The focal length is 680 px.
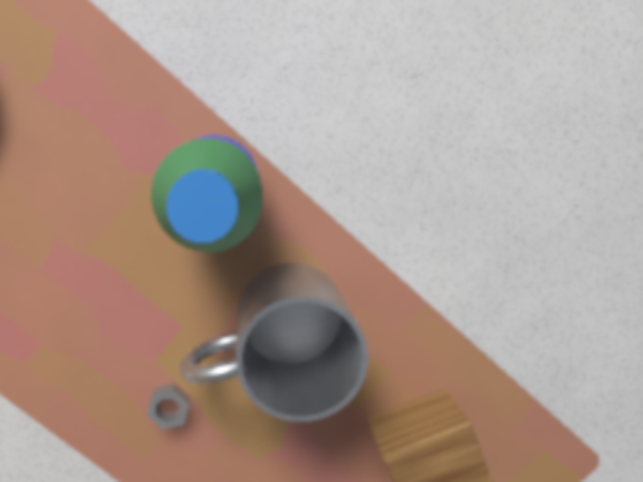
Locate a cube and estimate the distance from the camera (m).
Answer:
(432,457), 0.413 m

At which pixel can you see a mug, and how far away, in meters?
(289,347), 0.446 meters

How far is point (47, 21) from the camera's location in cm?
40.2

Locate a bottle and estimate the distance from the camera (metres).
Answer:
(208,194), 0.290 metres

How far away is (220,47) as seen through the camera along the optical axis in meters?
0.417

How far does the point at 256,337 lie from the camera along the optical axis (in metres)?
0.443

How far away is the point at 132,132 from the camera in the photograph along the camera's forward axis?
417 mm

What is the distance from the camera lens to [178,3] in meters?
0.410

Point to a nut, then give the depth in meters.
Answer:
[160, 413], 0.441 meters

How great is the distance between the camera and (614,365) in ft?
1.571

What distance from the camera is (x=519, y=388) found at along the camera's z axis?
47.3 centimetres

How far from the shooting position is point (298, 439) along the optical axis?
462 mm
